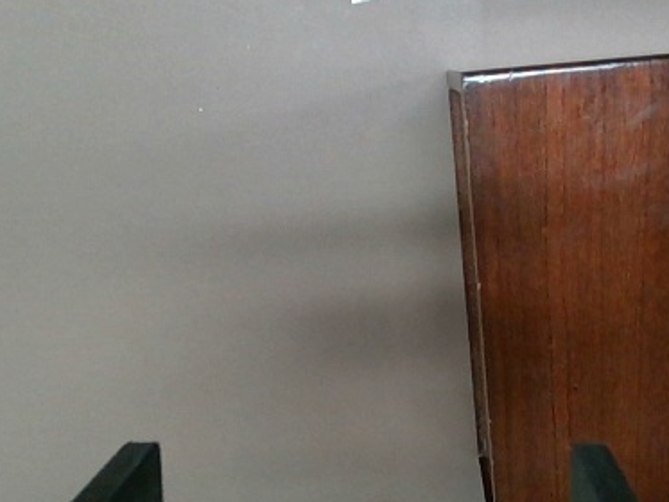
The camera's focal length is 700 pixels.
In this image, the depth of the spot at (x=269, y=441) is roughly 642 mm.
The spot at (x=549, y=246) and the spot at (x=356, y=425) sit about 325 mm from each other.
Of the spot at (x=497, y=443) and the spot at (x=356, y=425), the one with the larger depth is the spot at (x=356, y=425).
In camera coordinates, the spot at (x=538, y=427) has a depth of 386 mm.
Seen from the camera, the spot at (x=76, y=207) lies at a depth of 606 mm.
